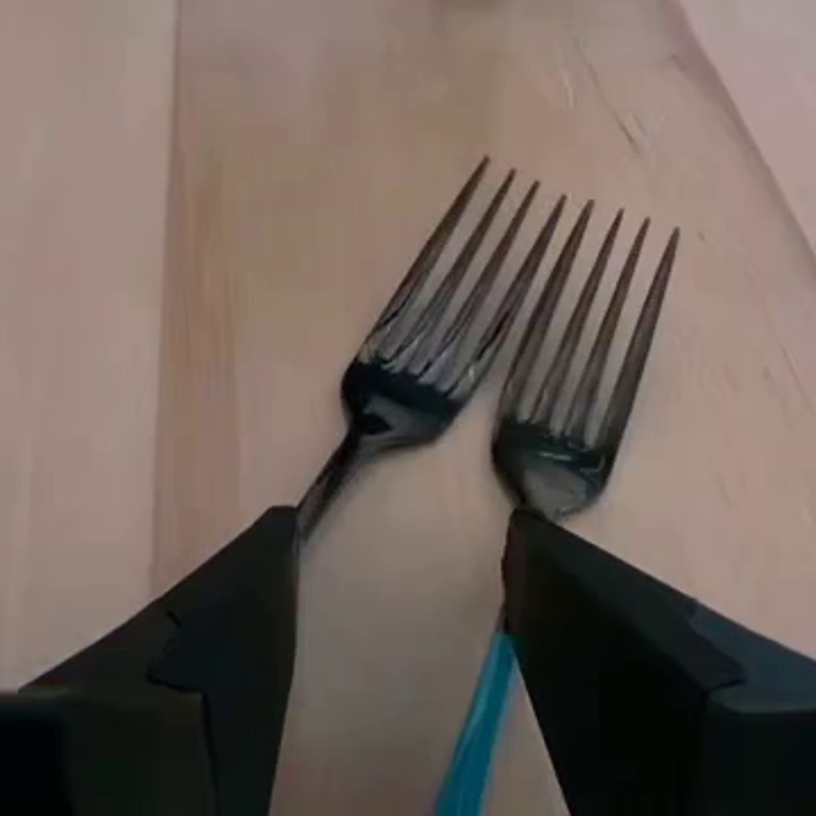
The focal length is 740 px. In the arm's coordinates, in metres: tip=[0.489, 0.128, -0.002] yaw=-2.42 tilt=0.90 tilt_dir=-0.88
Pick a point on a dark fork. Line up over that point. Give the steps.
Dark fork: at (422, 361)
Spot straight below the gripper: (408, 549)
Error right in the image ≈ 0.003 m
Error up in the image ≈ 0.033 m
Image right, in the arm's axes = (cos(yaw), sin(yaw)) = (cos(-2.42), sin(-2.42)) = (-0.751, -0.661)
Image up, in the arm's axes = (-sin(yaw), cos(yaw)) = (0.661, -0.751)
Move = error right × image right + error up × image up = 0.003 × (-0.751, -0.661) + 0.033 × (0.661, -0.751) = (0.020, -0.027) m
New position = tip + move = (0.489, 0.128) + (0.020, -0.027) = (0.509, 0.101) m
Distance to move = √(0.020² + (-0.027)²) = 0.034 m
Lined up to begin with (within 0.02 m)? 0.034 ≥ 0.02, so no
